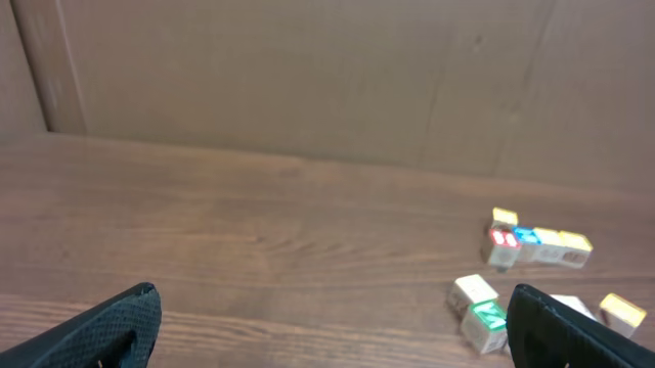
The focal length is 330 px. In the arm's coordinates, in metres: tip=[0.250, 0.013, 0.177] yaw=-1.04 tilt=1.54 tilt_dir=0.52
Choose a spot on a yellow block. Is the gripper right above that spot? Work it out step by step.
Yellow block: pixel (615, 305)
Where the gripper would land: below the picture
Offset right in the picture ≈ 0.300 m
Offset up in the picture ≈ 0.162 m
Picture right, in the arm's axes = (cos(yaw), sin(yaw)) = (cos(-1.04), sin(-1.04)) = (0.506, -0.862)
Picture up, in the arm's axes = (-sin(yaw), cos(yaw)) = (0.862, 0.506)
Move = offset right × picture right + offset up × picture up = 0.300 × (0.506, -0.862) + 0.162 × (0.862, 0.506) = (0.291, -0.177) m
New position = tip + move = (0.250, 0.013) + (0.291, -0.177) = (0.541, -0.164) m
Length of the move = √(0.291² + (-0.177)²) = 0.341 m
Lined up (within 0.02 m)? 0.341 ≥ 0.02, so no
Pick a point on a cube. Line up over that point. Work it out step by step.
Cube: pixel (501, 246)
Where the gripper would land: below the picture
Offset right in the picture ≈ 0.225 m
Offset up in the picture ≈ 0.246 m
Picture right, in the arm's axes = (cos(yaw), sin(yaw)) = (cos(-1.04), sin(-1.04)) = (0.506, -0.862)
Picture up, in the arm's axes = (-sin(yaw), cos(yaw)) = (0.862, 0.506)
Move = offset right × picture right + offset up × picture up = 0.225 × (0.506, -0.862) + 0.246 × (0.862, 0.506) = (0.326, -0.069) m
New position = tip + move = (0.250, 0.013) + (0.326, -0.069) = (0.576, -0.056) m
Length of the move = √(0.326² + (-0.069)²) = 0.333 m
Lined up already (within 0.02 m)? 0.333 ≥ 0.02, so no
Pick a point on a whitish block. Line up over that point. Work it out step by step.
Whitish block: pixel (472, 291)
Where the gripper would land: below the picture
Offset right in the picture ≈ 0.159 m
Offset up in the picture ≈ 0.169 m
Picture right, in the arm's axes = (cos(yaw), sin(yaw)) = (cos(-1.04), sin(-1.04)) = (0.506, -0.862)
Picture up, in the arm's axes = (-sin(yaw), cos(yaw)) = (0.862, 0.506)
Move = offset right × picture right + offset up × picture up = 0.159 × (0.506, -0.862) + 0.169 × (0.862, 0.506) = (0.226, -0.052) m
New position = tip + move = (0.250, 0.013) + (0.226, -0.052) = (0.476, -0.039) m
Length of the move = √(0.226² + (-0.052)²) = 0.232 m
Lined up already (within 0.02 m)? 0.232 ≥ 0.02, so no
